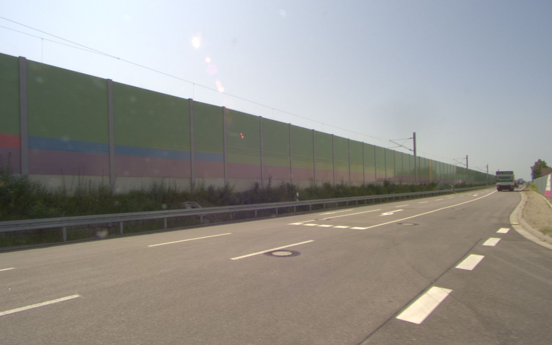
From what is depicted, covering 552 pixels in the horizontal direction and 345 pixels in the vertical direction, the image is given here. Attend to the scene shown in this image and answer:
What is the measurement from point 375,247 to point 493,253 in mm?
2524

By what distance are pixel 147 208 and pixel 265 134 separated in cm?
1175

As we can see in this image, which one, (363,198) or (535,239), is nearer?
(535,239)

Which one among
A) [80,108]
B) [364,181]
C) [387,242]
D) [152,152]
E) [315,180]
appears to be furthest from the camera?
[364,181]

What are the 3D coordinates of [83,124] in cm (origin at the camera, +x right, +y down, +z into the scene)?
(-883, -209, 1445)

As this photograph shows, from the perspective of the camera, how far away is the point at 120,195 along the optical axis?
15362 millimetres

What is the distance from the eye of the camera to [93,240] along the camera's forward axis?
10.7 metres

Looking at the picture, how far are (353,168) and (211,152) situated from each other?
2089cm

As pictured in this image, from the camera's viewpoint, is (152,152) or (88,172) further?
(152,152)

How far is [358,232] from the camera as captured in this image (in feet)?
35.3

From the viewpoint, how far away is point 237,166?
72.8 feet

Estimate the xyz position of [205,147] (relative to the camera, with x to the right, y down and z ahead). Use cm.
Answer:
(-445, -148, 2002)

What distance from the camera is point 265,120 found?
24.9 meters

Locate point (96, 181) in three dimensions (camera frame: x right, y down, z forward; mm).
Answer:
(-8424, 422, 14697)

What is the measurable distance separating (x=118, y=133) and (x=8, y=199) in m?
5.55

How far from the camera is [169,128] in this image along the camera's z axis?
18.1 meters

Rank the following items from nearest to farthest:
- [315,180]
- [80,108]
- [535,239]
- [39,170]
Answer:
1. [535,239]
2. [39,170]
3. [80,108]
4. [315,180]

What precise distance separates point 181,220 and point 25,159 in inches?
269

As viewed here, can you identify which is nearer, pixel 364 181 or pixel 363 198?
pixel 363 198

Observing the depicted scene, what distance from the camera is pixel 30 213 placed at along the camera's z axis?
11684 millimetres

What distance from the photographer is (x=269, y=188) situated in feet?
79.0

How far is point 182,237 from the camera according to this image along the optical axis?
34.1 ft

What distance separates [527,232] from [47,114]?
18858 millimetres
